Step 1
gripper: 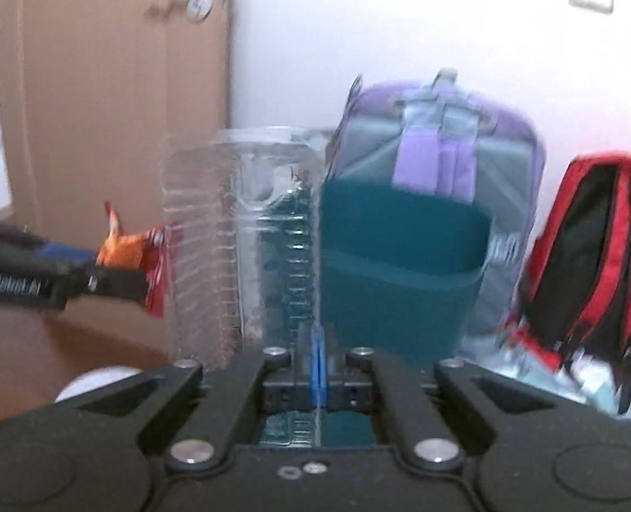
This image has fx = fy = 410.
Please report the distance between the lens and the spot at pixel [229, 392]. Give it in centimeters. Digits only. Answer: 7.9
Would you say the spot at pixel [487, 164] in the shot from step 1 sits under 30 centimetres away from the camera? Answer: no
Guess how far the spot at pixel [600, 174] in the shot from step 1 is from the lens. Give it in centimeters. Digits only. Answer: 54.8
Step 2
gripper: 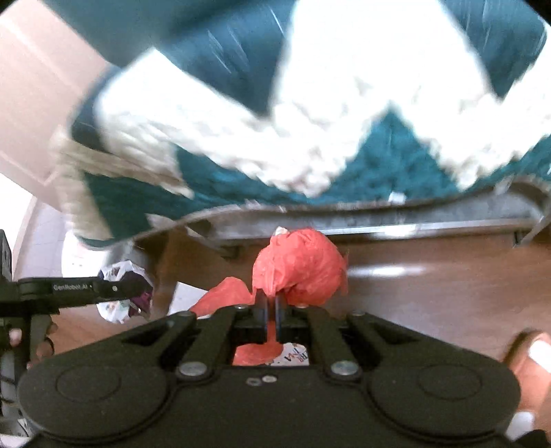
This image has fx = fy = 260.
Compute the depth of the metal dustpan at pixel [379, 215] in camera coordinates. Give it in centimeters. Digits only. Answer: 32.0
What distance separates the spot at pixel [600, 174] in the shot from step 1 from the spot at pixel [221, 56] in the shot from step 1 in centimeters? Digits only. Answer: 74.6
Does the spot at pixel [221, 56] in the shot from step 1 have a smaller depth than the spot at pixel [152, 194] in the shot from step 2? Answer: no
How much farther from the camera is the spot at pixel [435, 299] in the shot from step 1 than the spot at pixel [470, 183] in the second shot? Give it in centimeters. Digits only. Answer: 15.2
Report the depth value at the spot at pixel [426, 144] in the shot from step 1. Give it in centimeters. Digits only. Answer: 52.6
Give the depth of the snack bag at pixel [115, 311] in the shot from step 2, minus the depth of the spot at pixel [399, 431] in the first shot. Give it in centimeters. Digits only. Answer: 21.1
